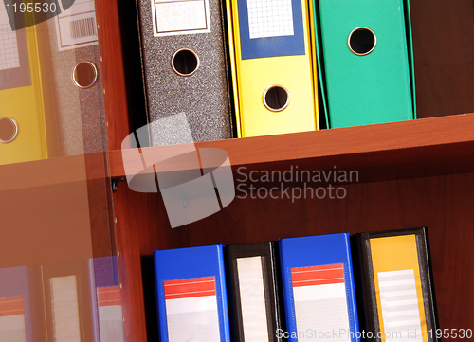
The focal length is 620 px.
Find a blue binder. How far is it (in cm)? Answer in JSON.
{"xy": [319, 288], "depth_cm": 64.3}
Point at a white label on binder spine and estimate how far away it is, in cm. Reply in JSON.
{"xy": [191, 310], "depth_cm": 64.2}
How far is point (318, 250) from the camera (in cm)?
65.0
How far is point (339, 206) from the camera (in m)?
0.830
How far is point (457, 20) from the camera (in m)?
0.800
